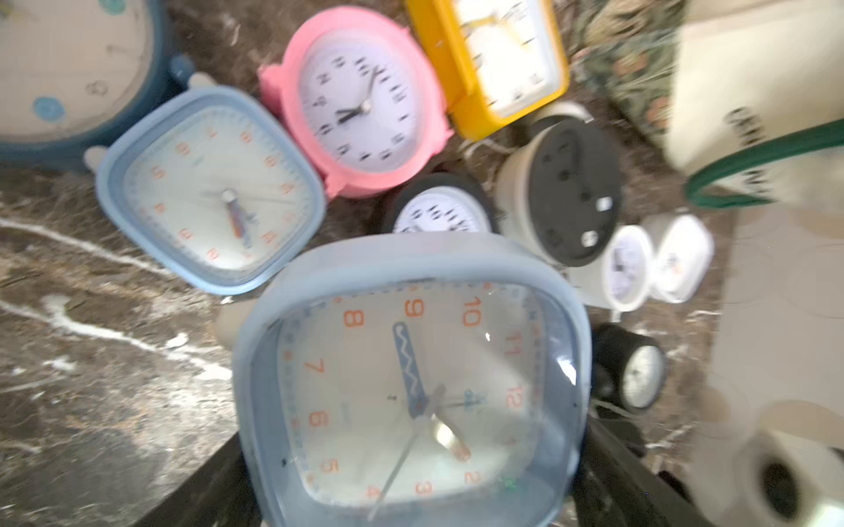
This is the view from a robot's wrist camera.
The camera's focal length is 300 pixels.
Input: For this image, determine the depth of the canvas bag near column 767, row 59.
[1] 23.3 cm [2] 11.1 cm [3] 16.1 cm
Output: 1
Input: What left-right and up-down translation of the end effector aligns it with the canvas bag near column 767, row 59, leaving depth alone?
[1] right by 27.6 cm, then down by 11.7 cm [2] left by 27.6 cm, then down by 11.7 cm [3] left by 27.6 cm, then up by 11.7 cm [4] right by 27.6 cm, then up by 11.7 cm
Output: 4
Input: To point the jaws dead-on at the yellow clock near column 498, row 64, how much should they move horizontally and vertically in the end effector's frame?
[1] left by 6.6 cm, then down by 11.5 cm [2] right by 6.6 cm, then up by 11.5 cm [3] left by 6.6 cm, then up by 11.5 cm [4] right by 6.6 cm, then down by 11.5 cm
Output: 2
